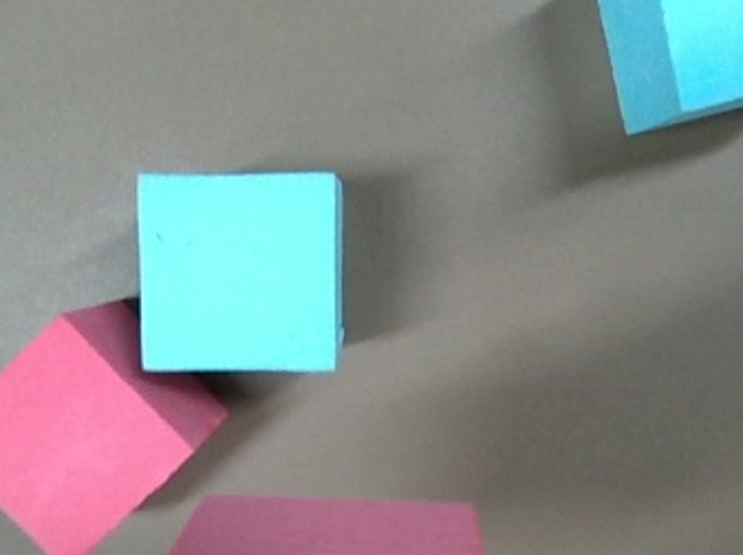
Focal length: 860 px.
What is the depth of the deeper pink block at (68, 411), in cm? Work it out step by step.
Real span ≈ 5.8 cm
Edges: (15, 358), (149, 492)
Span in the image = √((149 - 15)² + (492 - 358)²) = 190 px
Distance = focal length × real span / span in the image = 860 × 5.8 / 190 = 26.3 cm
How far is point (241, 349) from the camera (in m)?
0.26
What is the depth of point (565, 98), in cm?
30.5
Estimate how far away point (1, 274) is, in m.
0.32
